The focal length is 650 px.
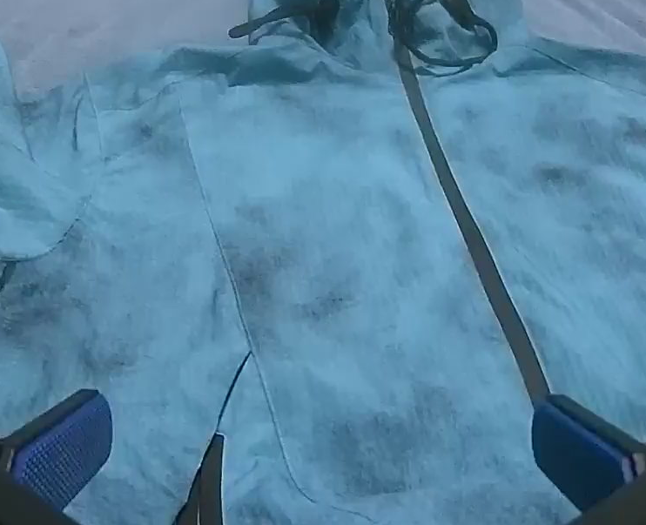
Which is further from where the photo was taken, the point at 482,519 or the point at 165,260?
the point at 165,260

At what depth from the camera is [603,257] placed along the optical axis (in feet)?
1.409

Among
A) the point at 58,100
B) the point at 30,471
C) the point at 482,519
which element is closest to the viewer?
the point at 30,471

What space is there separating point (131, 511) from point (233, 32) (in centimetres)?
46.5

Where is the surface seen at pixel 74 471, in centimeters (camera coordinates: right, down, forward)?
(-5.0, 4.2, 12.1)

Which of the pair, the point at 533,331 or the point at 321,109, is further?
the point at 321,109

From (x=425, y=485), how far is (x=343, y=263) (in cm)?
15.9

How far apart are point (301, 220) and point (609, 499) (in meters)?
0.373

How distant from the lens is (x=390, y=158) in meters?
0.501

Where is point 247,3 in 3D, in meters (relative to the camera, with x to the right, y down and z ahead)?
(-0.081, -0.278, 0.669)

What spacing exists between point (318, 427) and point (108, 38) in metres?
0.457

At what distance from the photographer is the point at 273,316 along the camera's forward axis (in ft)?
1.249

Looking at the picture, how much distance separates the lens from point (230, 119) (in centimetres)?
52.3

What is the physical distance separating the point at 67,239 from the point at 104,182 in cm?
7.2

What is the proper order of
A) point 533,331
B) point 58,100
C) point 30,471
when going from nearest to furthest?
point 30,471 < point 533,331 < point 58,100

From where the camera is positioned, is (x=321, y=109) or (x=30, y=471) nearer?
(x=30, y=471)

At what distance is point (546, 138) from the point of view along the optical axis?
52.3cm

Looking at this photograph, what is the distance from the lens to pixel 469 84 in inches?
23.16

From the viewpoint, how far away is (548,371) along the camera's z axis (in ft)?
1.181

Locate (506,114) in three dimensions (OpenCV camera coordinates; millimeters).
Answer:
(160, -129, 551)

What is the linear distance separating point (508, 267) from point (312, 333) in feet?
0.459

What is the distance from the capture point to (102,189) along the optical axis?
0.446 meters

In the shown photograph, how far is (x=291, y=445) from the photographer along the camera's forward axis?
32.4 centimetres
